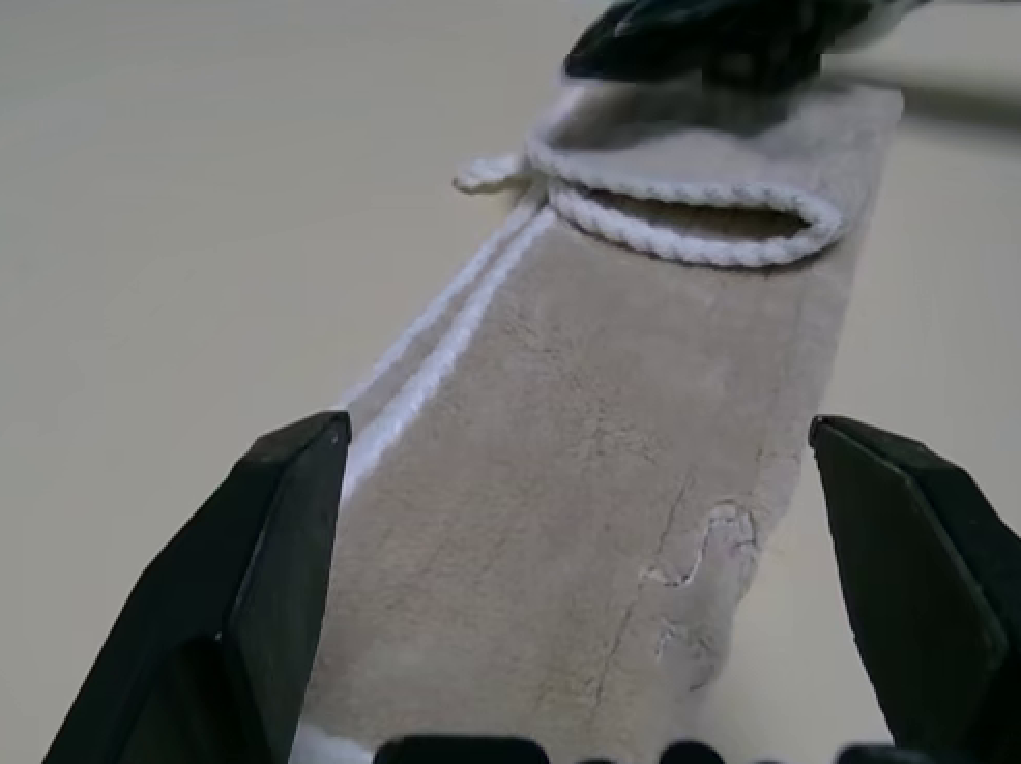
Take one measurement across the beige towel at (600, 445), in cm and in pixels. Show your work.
Actual size ≈ 13.5 cm
Edges: (368, 382), (788, 496)
Size in the image = √((788 − 368)² + (496 − 382)²) = 435 px
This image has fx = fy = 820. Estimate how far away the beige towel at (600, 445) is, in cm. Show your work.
Distance = focal length × actual size / size in the image = 820 × 13.5 / 435 = 25.4 cm
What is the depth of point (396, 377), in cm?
27.3
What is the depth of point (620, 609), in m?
0.206
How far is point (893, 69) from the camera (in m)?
0.454
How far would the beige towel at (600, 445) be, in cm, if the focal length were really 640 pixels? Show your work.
Distance = focal length × actual size / size in the image = 640 × 13.5 / 435 = 19.9 cm
